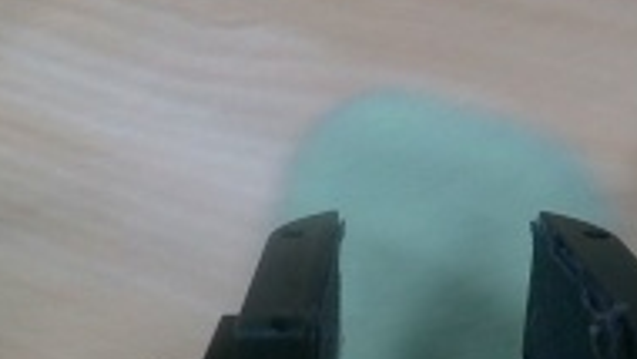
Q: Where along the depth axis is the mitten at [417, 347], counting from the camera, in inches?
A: Approximately 5 inches
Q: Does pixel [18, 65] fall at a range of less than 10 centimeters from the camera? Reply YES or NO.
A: NO
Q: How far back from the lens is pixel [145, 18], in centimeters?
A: Approximately 21 centimeters
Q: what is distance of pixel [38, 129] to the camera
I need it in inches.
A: Approximately 8 inches
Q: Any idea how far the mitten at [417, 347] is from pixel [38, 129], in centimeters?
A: Approximately 13 centimeters
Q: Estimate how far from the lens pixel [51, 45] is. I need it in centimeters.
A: Approximately 21 centimeters
